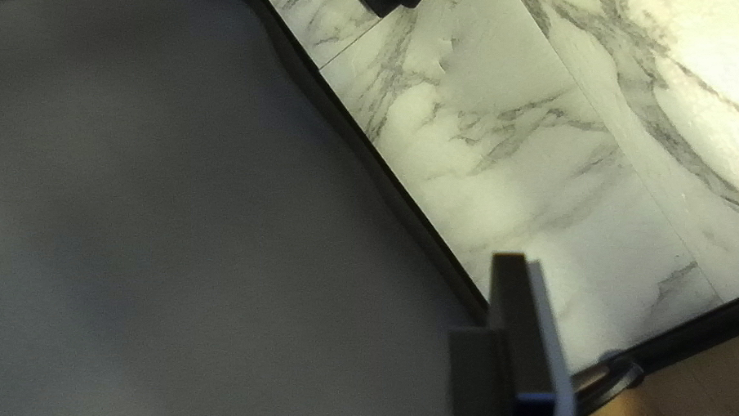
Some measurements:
Tell me: point 514,212 or point 1,201, which is nearer the camera? Point 1,201
Distance of point 710,225 from the lens in mm? Roughly is fine. 612 mm
Depth reading at point 102,266 in mm? Roughly is fine. 475 mm
Which object lies further away from the lens, point 299,294 or point 383,126? Point 383,126
Could you work out the distance between point 514,212 and point 710,225 in mm? Roughly is fine. 138 mm
For this image, determine the depth of point 480,3. Use mm. Roughly is fine. 620 mm
how far point 102,266 from point 1,201
Use mm. Roughly is fine. 57 mm
How long would a straight line from point 299,294 to point 383,126 be in mm? Roughly is fine. 167 mm
